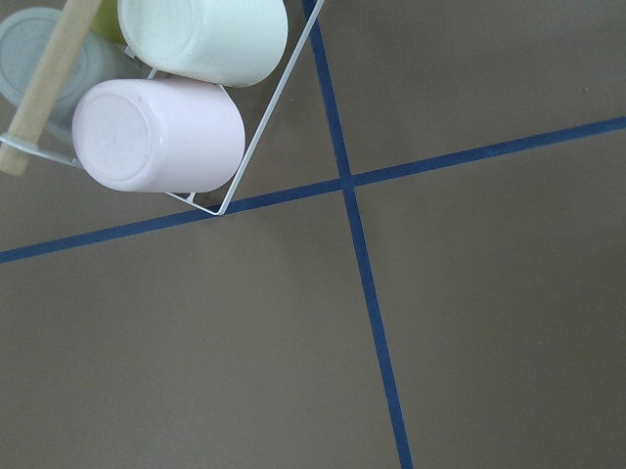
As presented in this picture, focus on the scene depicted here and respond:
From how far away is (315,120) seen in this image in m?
0.392

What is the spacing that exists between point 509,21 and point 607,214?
18.1 cm

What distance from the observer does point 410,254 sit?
38.9cm

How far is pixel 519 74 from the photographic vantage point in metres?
0.379

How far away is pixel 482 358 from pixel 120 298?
0.320 meters

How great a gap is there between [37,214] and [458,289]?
1.242 ft

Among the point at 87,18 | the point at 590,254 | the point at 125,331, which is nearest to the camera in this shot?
the point at 87,18

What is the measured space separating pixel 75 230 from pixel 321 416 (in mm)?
274

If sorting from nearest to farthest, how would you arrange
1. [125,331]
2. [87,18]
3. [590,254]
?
[87,18] → [590,254] → [125,331]

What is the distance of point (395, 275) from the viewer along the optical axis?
390mm

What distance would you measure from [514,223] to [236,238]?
23.7cm

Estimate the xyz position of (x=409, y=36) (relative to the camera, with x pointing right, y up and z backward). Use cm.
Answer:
(8.1, 17.0, -38.5)

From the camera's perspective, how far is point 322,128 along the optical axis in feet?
1.284

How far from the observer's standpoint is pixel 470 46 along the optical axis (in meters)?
0.382

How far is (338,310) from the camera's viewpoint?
1.292 feet

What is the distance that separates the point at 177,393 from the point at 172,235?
0.140 meters

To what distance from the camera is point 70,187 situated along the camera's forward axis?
16.05 inches

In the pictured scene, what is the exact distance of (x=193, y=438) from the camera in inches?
15.93

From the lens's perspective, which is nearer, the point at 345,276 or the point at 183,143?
the point at 183,143

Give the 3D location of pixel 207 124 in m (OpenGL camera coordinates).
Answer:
(-0.062, 0.066, -0.266)

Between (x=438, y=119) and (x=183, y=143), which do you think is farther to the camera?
(x=438, y=119)

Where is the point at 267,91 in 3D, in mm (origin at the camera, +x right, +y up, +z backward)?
(-40, 126, -393)

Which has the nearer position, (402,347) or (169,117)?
(169,117)
